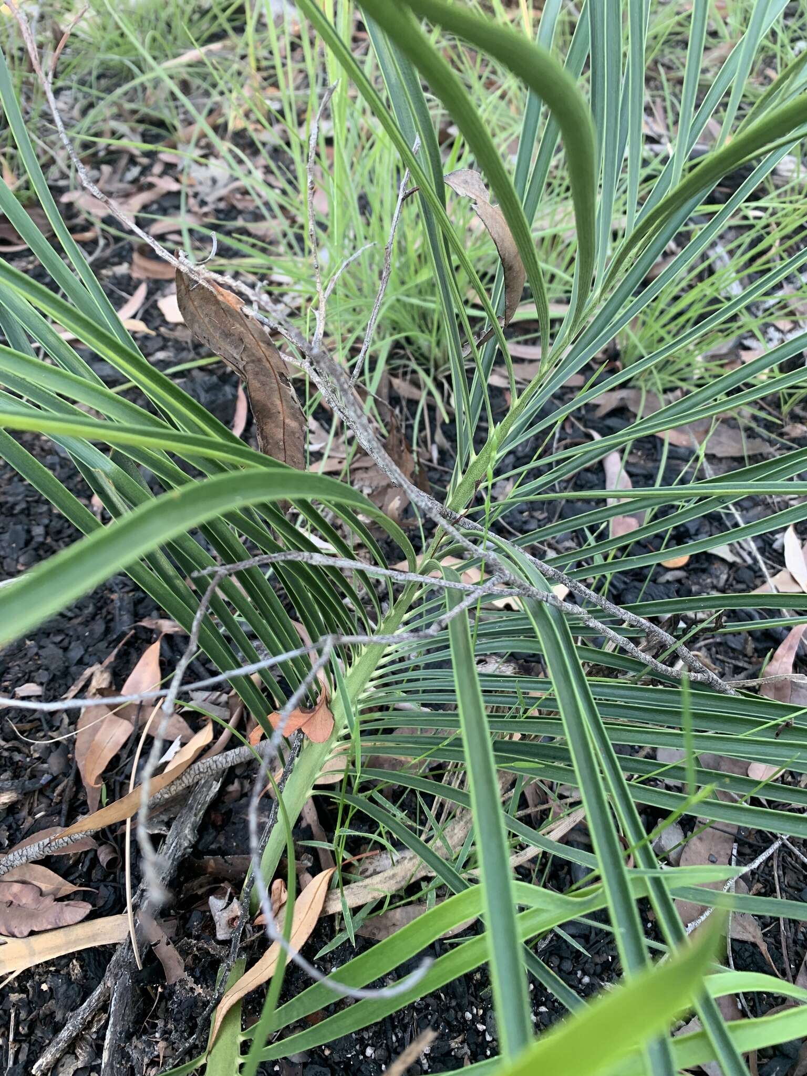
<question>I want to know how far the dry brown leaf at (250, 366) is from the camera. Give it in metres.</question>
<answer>Around 0.437 m.</answer>
